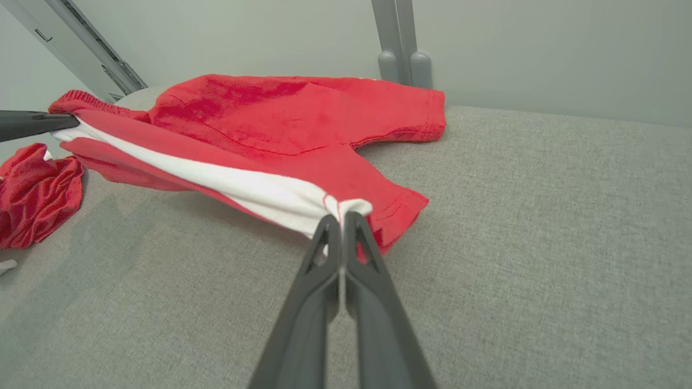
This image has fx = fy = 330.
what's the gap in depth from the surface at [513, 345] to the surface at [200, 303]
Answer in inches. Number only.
3.0
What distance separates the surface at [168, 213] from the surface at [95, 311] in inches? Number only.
4.7
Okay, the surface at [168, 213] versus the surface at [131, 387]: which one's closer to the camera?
surface at [131, 387]
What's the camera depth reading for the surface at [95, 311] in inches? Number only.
12.4
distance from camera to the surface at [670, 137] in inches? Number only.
10.9
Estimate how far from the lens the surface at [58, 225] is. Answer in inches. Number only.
16.1
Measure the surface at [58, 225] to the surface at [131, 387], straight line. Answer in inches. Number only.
10.9
